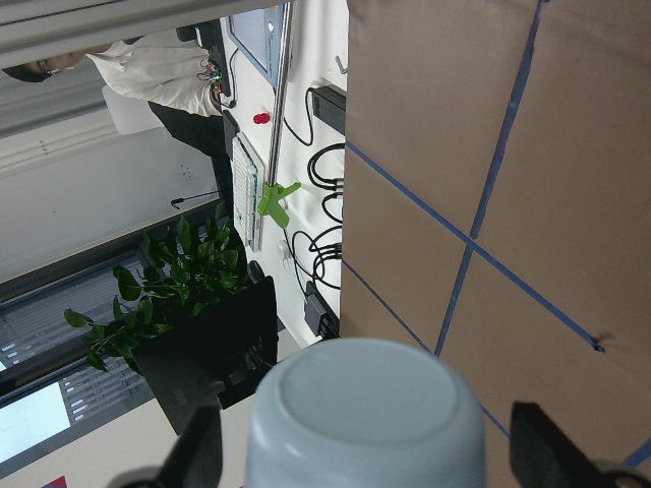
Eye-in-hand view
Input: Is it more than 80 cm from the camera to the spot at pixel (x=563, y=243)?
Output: No.
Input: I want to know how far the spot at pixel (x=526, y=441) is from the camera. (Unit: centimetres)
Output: 13.2 cm.
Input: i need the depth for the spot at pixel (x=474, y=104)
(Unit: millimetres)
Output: 436 mm.
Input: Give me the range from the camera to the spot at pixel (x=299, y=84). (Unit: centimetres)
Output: 85.4 cm.
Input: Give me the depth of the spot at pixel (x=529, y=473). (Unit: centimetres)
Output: 13.1 cm.
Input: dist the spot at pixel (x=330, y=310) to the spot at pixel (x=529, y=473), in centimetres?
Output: 104.0 cm.
